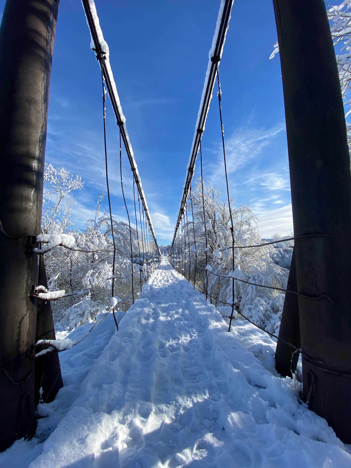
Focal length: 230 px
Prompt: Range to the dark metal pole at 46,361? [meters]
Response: About 1.47 metres.

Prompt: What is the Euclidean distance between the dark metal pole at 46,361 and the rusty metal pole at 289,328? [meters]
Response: About 1.65 metres.

